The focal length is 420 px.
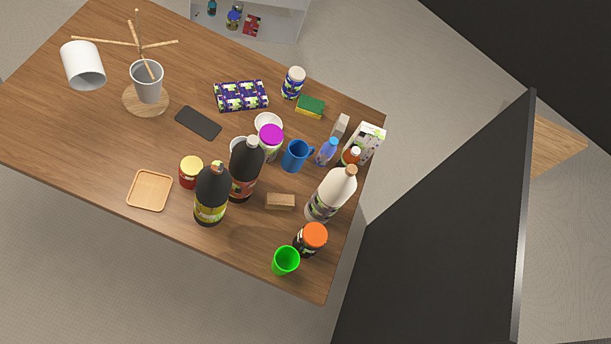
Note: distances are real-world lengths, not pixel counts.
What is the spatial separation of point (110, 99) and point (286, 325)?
134.5cm

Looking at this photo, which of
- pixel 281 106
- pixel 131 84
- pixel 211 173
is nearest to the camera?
pixel 211 173

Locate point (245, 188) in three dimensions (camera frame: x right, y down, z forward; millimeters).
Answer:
(-171, 45, 1179)

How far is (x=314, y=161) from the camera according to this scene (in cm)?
141.9

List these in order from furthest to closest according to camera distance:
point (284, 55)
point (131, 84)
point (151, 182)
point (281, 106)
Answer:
point (284, 55) → point (281, 106) → point (131, 84) → point (151, 182)

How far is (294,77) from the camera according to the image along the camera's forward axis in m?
1.40

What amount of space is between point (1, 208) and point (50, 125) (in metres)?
1.04

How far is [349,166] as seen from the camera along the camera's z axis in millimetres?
1071

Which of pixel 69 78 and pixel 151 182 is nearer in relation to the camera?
pixel 69 78

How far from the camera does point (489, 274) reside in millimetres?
1063

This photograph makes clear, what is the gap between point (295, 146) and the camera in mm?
1349

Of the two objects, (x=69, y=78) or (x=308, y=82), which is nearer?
(x=69, y=78)

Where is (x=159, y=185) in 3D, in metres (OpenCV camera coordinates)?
(-0.433, 0.039, 1.234)

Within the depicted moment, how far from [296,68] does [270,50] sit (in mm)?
1502

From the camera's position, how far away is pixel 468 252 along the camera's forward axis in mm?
1212

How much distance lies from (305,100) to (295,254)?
57.8 cm

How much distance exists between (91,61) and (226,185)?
0.45 m

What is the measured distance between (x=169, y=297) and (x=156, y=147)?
98.0 centimetres

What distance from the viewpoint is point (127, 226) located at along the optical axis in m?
2.07

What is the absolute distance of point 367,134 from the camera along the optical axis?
4.303 feet

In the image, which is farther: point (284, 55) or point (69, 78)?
point (284, 55)

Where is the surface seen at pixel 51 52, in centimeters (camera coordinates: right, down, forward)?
(-81.4, -38.4, 133.7)

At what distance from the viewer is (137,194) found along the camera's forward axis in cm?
120.4
